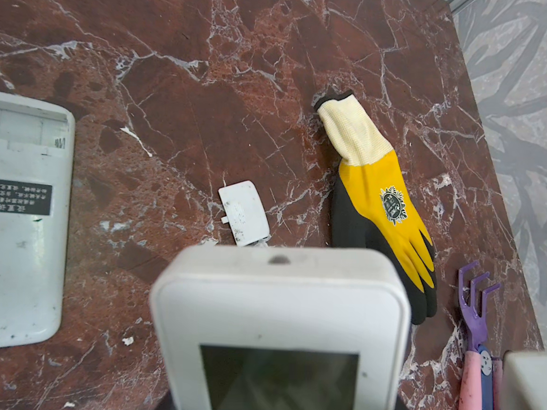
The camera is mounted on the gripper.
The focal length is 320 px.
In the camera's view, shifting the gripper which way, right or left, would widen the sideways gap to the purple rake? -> left
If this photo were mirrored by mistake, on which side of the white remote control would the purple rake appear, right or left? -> left
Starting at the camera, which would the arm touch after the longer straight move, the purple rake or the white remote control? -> the purple rake
